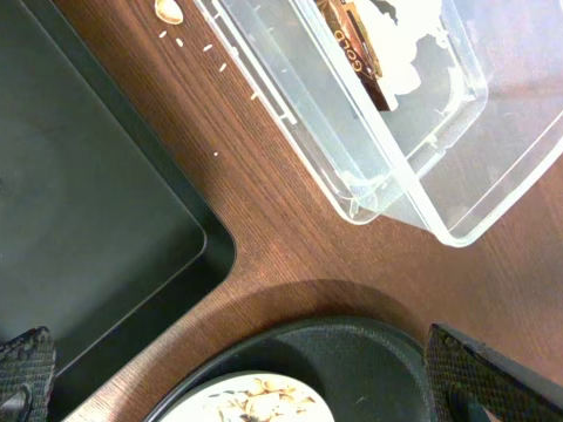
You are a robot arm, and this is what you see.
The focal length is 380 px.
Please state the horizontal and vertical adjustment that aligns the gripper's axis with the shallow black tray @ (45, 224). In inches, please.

5.1 in left / 1.7 in down

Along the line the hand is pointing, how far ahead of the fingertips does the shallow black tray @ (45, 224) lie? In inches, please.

approx. 5.8 in

